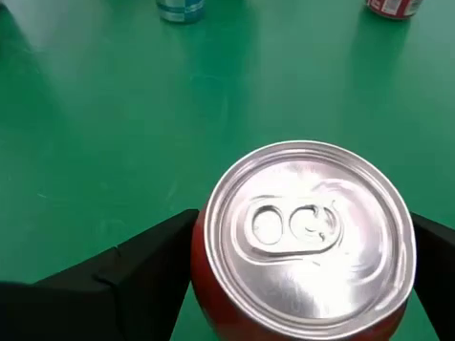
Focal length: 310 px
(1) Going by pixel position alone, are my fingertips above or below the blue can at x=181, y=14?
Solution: below
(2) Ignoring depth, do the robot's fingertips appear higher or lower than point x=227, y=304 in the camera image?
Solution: higher
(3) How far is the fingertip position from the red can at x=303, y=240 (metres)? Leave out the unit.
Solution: 0.031
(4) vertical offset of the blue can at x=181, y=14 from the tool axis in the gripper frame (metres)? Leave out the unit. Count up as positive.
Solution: 0.098
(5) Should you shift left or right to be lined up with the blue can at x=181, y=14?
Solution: left
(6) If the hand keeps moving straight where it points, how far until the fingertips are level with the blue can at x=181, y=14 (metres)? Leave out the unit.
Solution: 0.274
